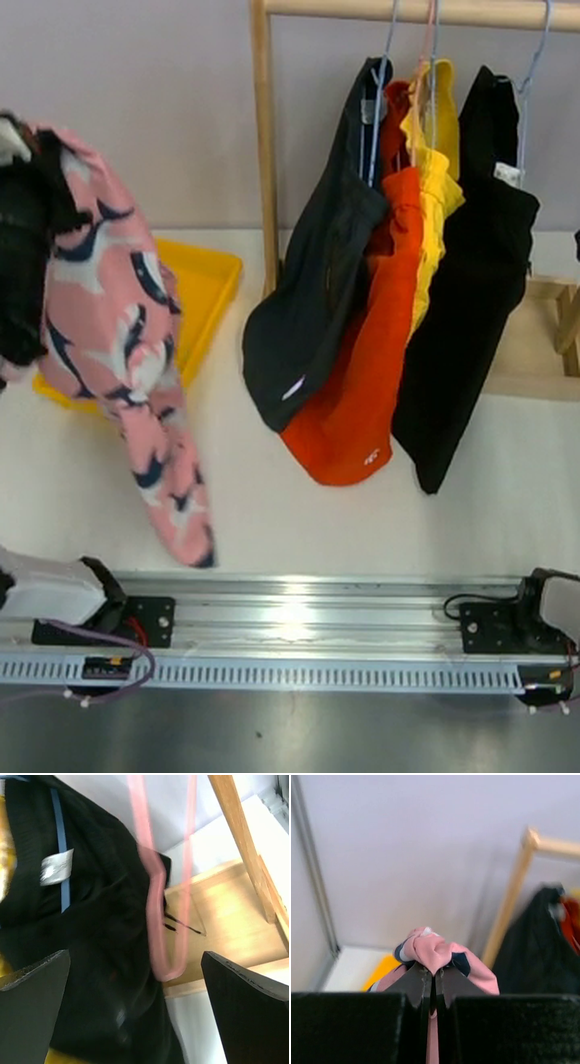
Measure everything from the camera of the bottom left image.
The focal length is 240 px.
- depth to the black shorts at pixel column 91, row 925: 24 centimeters
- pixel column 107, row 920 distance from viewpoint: 26 centimeters
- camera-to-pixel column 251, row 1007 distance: 9 centimeters
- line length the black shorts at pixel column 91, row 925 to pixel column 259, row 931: 36 centimeters
